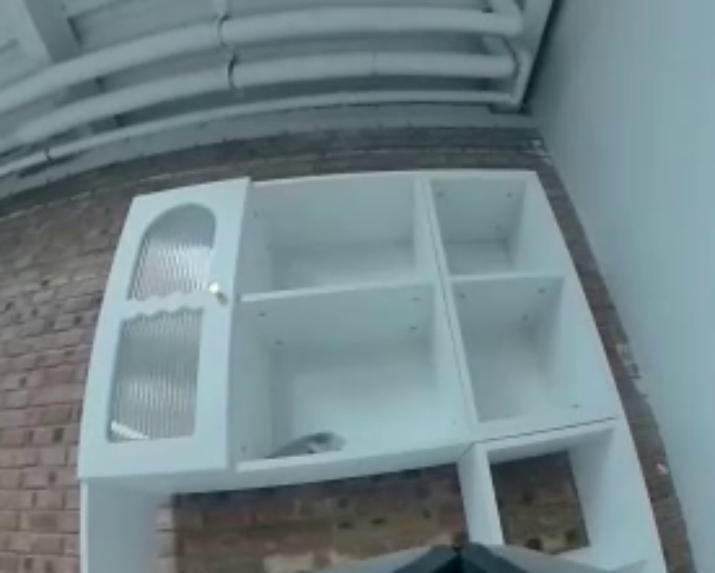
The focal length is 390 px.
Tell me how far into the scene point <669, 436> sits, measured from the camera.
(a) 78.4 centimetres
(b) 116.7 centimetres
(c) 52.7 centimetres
a
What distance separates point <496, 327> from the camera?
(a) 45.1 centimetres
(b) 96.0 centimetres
b
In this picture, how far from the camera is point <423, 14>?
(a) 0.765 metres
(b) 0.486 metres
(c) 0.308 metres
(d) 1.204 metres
d
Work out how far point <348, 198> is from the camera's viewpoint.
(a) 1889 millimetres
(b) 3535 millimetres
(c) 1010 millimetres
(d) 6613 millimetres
c
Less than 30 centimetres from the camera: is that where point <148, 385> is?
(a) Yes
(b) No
b
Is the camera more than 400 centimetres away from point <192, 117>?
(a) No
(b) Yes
a
